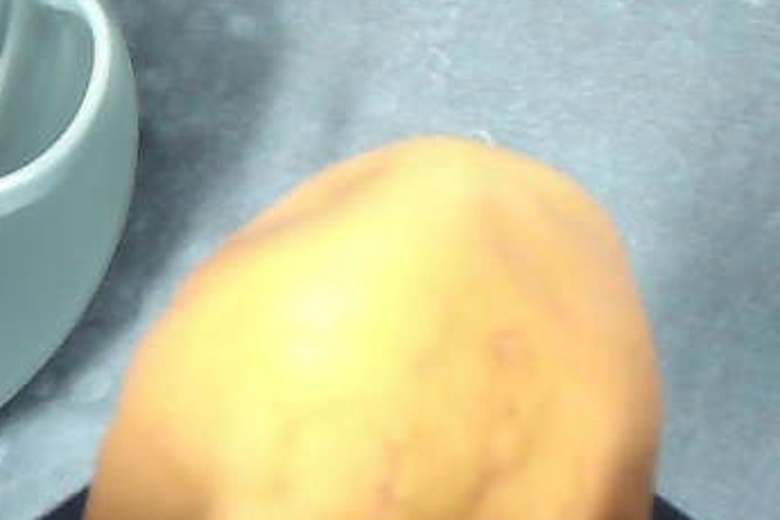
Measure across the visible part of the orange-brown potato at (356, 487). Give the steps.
True size ≈ 5.9 cm
Endpoints: (93, 487), (652, 487)
Size in the image = 652 − 93 = 559 px
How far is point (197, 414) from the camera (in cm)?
9.8
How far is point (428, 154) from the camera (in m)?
0.111
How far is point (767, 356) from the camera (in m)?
0.338
